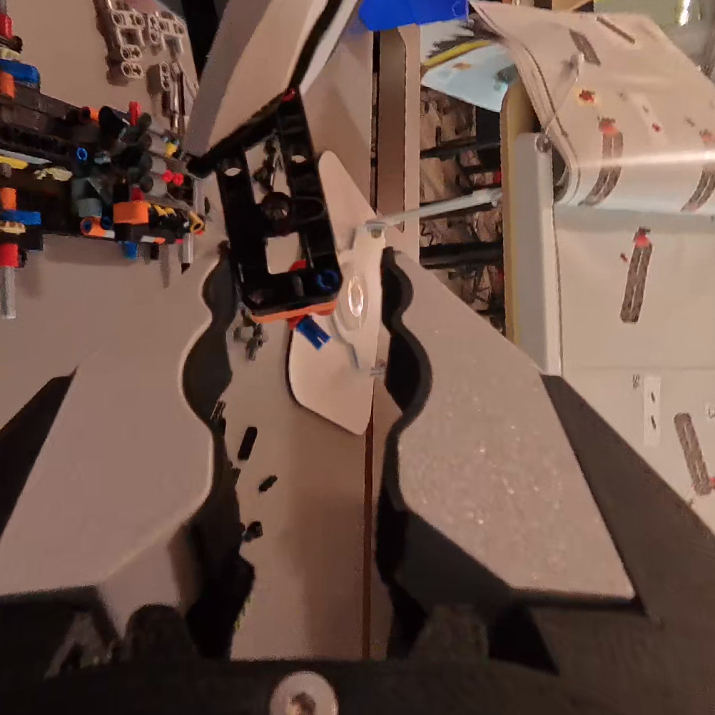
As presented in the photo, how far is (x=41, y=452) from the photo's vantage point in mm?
76

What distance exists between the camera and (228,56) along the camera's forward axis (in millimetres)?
120

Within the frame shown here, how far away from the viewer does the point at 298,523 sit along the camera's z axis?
439 mm

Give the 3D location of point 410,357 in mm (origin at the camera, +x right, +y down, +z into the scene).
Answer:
(9, 0, 102)

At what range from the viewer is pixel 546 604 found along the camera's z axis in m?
0.066

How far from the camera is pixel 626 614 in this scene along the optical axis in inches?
2.61

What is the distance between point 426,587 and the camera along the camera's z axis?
3.00 inches

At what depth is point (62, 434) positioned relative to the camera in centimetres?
7.9

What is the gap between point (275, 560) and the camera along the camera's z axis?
0.408 meters

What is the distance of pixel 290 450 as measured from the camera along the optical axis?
430mm
